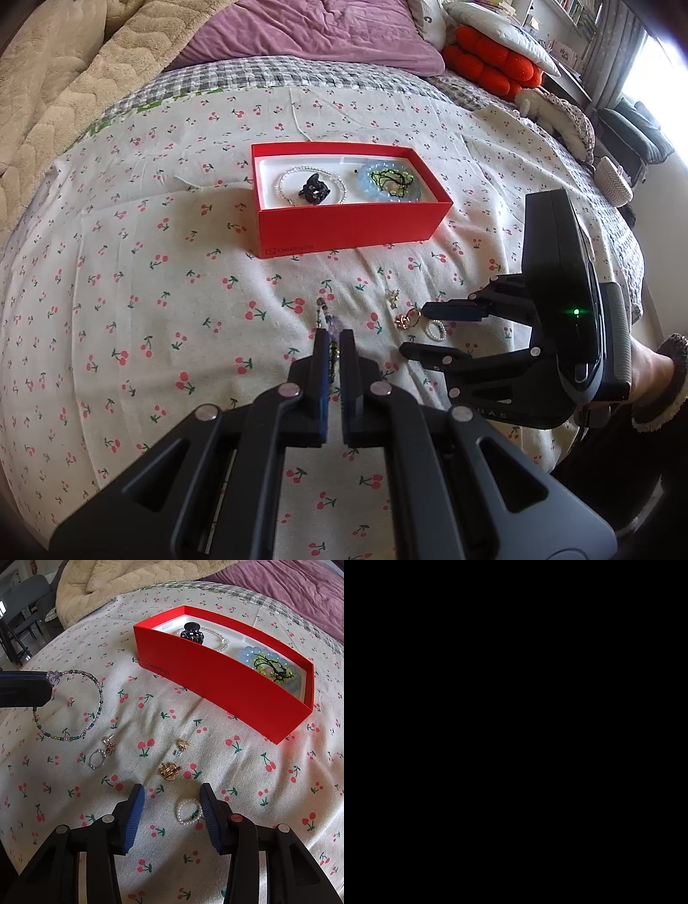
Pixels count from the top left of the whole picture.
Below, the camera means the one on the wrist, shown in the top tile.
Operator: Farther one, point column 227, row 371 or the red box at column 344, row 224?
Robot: the red box at column 344, row 224
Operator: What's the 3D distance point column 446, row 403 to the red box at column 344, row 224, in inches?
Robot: 6.6 in
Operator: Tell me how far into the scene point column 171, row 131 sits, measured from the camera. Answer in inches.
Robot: 10.9 in
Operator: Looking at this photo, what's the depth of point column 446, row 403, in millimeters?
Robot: 177 mm
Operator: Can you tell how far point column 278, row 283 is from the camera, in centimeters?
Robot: 21.3 cm
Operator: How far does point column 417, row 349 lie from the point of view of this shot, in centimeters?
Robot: 18.5 cm
